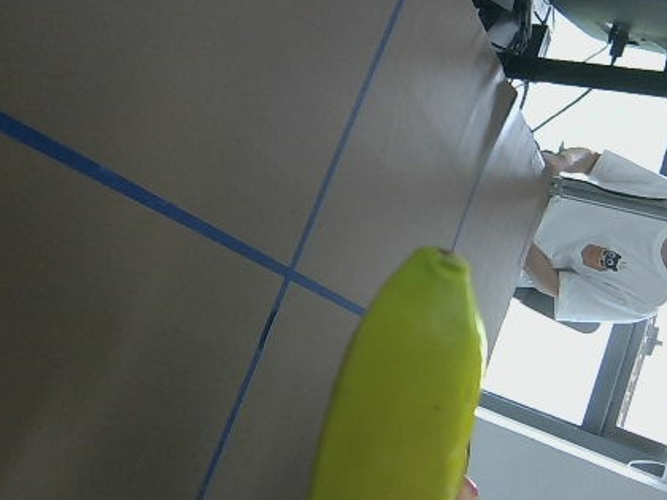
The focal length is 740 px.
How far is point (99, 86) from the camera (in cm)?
45.5
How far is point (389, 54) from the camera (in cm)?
75.4
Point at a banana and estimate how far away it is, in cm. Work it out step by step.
Pixel: (389, 465)
Opposite edges: (330, 403), (469, 439)
Apparent span = √((469 - 330)² + (439 - 403)²) = 144 px
True span ≈ 2.6 cm
Depth = focal length × true span / apparent span = 740 × 2.6 / 144 = 13.4 cm
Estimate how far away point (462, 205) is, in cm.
103.5
